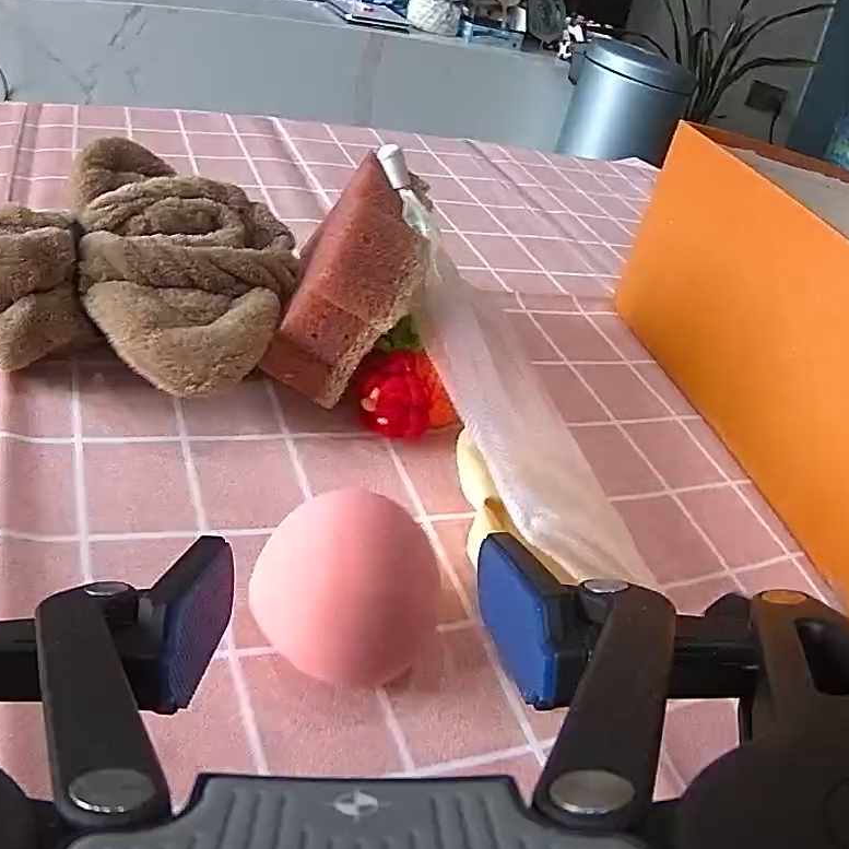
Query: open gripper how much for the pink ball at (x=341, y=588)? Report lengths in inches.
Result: 1.9
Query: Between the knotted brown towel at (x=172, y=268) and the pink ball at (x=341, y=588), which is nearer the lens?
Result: pink ball
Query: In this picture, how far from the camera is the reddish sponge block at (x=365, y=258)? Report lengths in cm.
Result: 27.6
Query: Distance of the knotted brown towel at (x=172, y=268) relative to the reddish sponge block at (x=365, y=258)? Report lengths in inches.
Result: 2.7
